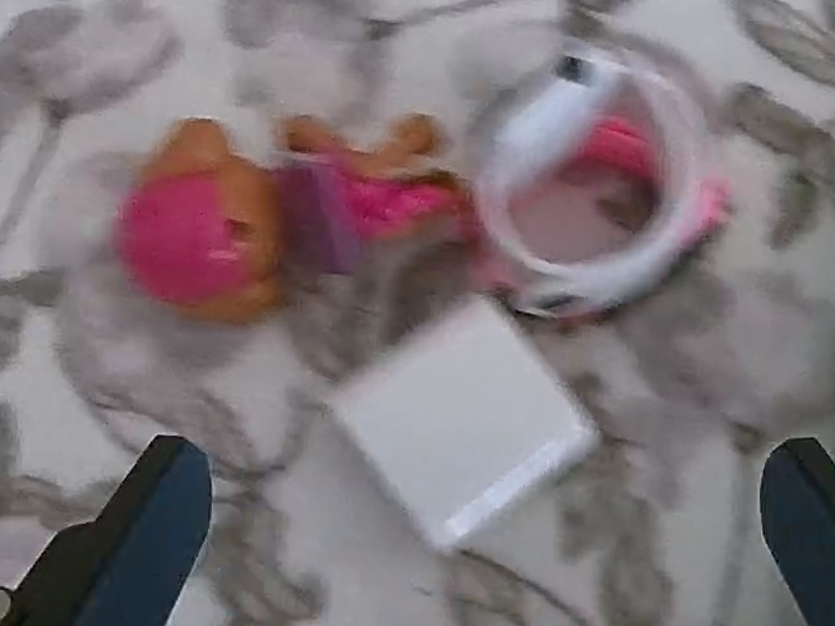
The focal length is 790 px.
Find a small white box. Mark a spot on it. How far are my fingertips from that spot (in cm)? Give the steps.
Where the fingertips would meet: pixel (479, 441), depth ≈ 13.1 cm
Small white box: pixel (458, 417), depth ≈ 15.7 cm
Forward = object depth - fingertip depth = 15.7 - 13.1 = 2.6 cm
Right of the fingertips ≈ -0.4 cm
Down from the fingertips ≈ 0.2 cm
Distance = sqrt(forward^2 + right^2 + down^2) = sqrt(2.6^2 + (-0.4)^2 + 0.2^2) = 2.6 cm
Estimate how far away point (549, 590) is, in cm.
16.8
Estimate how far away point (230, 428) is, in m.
0.178
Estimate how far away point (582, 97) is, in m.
0.168
